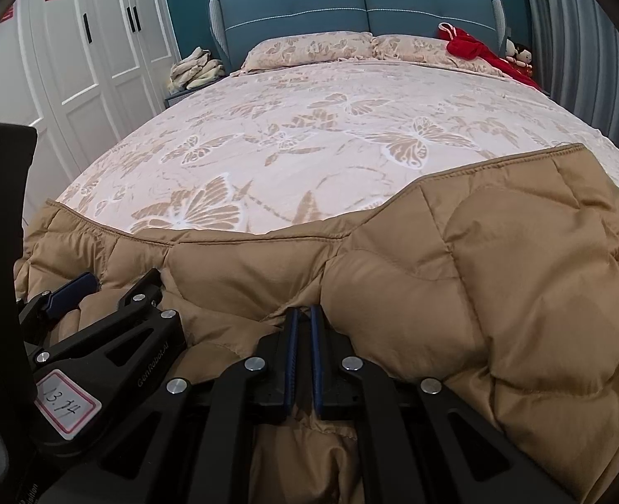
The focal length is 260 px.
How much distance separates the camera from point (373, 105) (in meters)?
0.374

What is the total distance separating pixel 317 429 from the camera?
0.235ft

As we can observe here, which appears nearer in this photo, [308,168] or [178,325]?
[178,325]

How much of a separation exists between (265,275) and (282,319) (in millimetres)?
23

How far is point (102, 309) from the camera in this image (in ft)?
0.362

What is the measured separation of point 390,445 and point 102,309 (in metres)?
0.156

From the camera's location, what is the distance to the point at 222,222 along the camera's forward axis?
0.202 metres

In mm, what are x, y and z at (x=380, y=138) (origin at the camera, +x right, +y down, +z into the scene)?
(84, -132, 270)

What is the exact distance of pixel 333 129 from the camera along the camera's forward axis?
1.012 ft

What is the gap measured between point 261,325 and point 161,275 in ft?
0.245

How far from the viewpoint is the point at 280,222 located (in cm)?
19.2

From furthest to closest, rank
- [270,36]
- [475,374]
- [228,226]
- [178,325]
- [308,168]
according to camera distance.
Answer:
1. [270,36]
2. [308,168]
3. [228,226]
4. [178,325]
5. [475,374]

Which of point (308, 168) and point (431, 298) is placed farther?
point (308, 168)

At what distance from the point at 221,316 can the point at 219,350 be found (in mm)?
23

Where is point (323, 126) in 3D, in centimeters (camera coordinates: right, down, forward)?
(2.0, -17.3, 32.1)

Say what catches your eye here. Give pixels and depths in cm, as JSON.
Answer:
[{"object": "jacket", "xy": [490, 278], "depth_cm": 7.3}]

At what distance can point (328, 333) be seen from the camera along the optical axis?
0.092 metres

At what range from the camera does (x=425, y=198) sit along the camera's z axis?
0.105 meters
